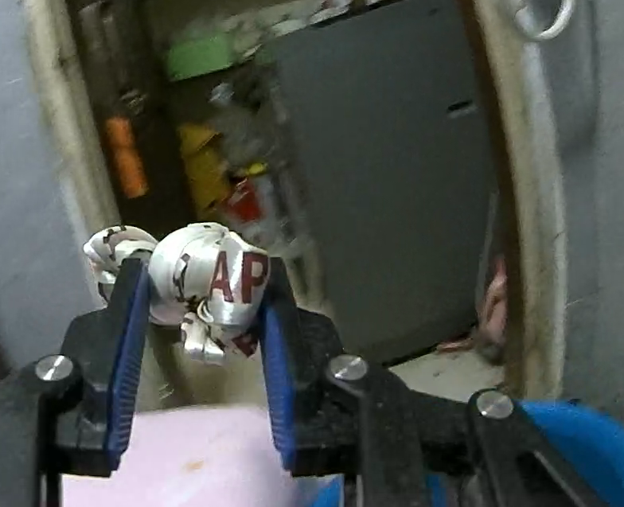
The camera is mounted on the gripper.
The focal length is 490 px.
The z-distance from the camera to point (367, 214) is 1113 millimeters.
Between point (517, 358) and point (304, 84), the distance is 740 millimeters.
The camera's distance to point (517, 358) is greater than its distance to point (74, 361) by 863 millimeters.
